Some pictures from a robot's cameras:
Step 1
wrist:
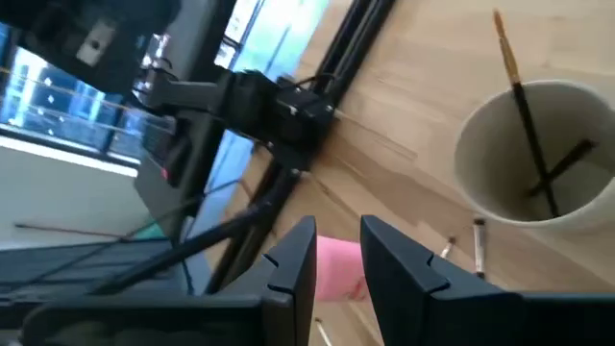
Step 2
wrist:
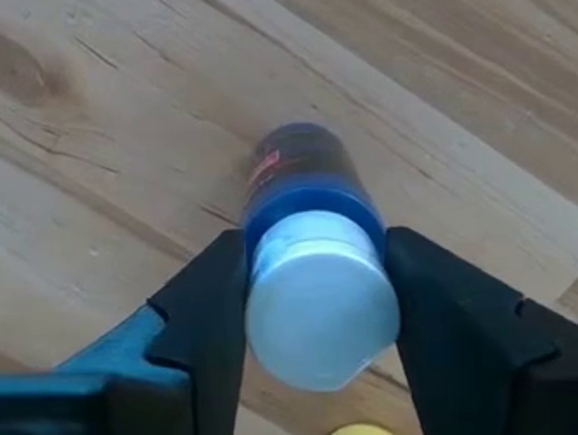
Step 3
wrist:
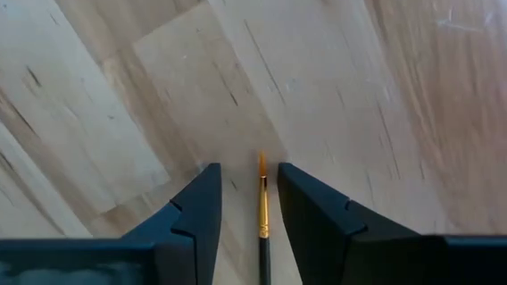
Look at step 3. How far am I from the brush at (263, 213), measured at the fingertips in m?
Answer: 0.02 metres.
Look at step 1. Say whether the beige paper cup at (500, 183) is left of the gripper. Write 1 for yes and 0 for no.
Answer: 0
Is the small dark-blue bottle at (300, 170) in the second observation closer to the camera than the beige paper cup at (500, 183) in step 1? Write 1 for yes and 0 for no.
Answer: 1
